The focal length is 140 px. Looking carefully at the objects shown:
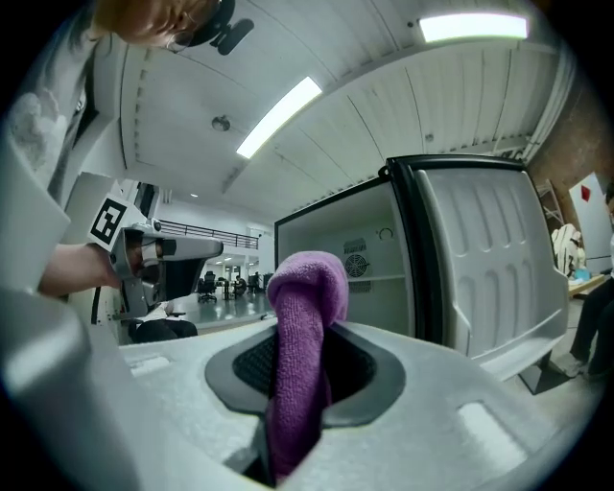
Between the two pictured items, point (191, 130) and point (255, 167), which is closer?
point (191, 130)

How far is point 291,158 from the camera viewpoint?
2.126m

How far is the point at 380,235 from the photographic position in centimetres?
46.6

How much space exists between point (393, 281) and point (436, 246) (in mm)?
283

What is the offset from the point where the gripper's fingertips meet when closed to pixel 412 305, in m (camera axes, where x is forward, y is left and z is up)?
(0.111, -0.192, -0.056)

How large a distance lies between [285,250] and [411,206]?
1.285 feet

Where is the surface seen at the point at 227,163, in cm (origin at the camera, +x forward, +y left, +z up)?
(208.2, 135.8, 137.3)

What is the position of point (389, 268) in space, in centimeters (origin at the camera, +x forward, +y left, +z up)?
(43.0, -25.9, -7.5)

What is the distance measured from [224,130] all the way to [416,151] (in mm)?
2843

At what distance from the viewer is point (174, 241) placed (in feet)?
0.427

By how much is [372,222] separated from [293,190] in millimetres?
2808

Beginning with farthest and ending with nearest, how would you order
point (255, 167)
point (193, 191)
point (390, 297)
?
point (193, 191)
point (255, 167)
point (390, 297)

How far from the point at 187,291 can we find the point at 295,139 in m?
2.212

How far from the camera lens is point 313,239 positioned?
2.037ft

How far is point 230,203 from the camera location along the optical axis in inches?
129.03

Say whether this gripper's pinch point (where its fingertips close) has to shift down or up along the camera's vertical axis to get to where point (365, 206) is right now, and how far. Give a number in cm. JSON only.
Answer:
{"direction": "up", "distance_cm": 15.4}

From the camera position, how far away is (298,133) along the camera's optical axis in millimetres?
1676

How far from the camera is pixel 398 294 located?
1.304 feet

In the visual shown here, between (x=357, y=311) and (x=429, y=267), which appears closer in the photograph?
(x=429, y=267)

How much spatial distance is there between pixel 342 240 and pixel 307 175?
2.373m

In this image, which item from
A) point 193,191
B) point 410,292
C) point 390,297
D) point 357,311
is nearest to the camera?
point 410,292

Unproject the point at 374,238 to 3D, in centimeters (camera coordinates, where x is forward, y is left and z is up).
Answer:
(47.9, -23.0, 2.2)

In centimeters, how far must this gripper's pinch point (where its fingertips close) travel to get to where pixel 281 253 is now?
38.7

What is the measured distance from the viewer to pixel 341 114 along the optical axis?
4.612 ft

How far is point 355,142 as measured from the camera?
6.015ft

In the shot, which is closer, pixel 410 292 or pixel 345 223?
pixel 410 292

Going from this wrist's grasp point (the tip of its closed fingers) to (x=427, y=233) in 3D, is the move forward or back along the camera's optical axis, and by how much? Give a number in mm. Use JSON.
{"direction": "forward", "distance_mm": 75}
